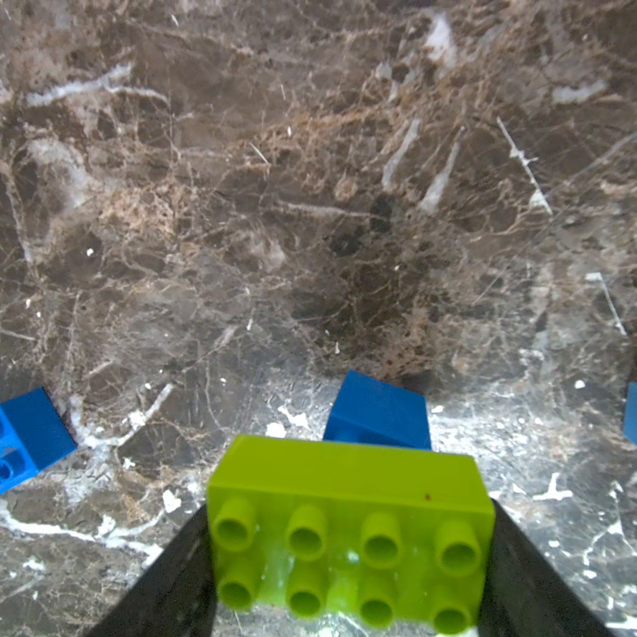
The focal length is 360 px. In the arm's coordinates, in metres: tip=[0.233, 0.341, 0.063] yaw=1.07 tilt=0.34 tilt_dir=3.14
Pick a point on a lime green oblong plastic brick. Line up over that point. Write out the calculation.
Lime green oblong plastic brick: at (350, 496)
Going straight down, the gripper lands at: (349, 520)
Offset right in the image ≈ 0.002 m
Offset up in the image ≈ 0.017 m
Image right, in the arm's axes = (cos(yaw), sin(yaw)) = (cos(1.07), sin(1.07)) = (0.480, 0.877)
Image up, in the arm's axes = (-sin(yaw), cos(yaw)) = (-0.877, 0.480)
Move = offset right × image right + offset up × image up = 0.002 × (0.480, 0.877) + 0.017 × (-0.877, 0.480) = (-0.014, 0.010) m
New position = tip + move = (0.233, 0.341) + (-0.014, 0.010) = (0.219, 0.351) m
Distance to move = √((-0.014)² + 0.010²) = 0.017 m
Lined up already (within 0.02 m)? 0.017 < 0.02, so yes
